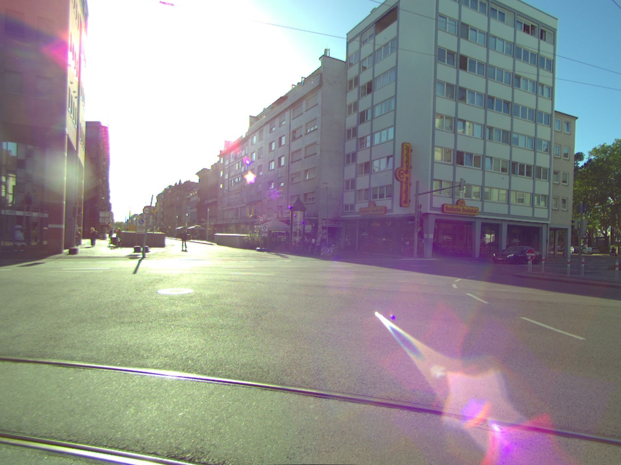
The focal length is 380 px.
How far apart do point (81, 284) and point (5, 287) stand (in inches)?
54.6

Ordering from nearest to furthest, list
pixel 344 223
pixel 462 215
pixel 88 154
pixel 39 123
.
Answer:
pixel 39 123
pixel 462 215
pixel 344 223
pixel 88 154

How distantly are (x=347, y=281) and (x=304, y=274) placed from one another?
2.15 meters

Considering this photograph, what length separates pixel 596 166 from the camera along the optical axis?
7469 centimetres

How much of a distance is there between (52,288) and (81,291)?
2.78 feet

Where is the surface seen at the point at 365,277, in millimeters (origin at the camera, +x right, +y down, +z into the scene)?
(1930, 1494, 13231)

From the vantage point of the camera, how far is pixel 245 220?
223 feet

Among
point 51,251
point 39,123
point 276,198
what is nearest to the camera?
point 51,251

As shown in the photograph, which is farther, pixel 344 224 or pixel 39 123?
pixel 344 224

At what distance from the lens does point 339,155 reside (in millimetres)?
45675

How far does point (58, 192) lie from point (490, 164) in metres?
35.4

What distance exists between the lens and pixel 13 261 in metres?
14.2

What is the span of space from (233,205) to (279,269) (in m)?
63.1

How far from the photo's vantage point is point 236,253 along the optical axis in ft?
87.1

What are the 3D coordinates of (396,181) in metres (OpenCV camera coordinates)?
(8.27, -4.75, 36.52)

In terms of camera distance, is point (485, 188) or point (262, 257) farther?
point (485, 188)

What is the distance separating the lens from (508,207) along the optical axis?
38.0m

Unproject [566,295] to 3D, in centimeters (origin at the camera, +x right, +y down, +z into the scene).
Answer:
(756, 179, 1116)

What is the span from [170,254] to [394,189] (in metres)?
22.6

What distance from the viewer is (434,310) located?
7762mm

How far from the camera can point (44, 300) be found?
7111 mm

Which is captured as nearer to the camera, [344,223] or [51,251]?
[51,251]

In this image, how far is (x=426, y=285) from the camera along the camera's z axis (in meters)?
11.5
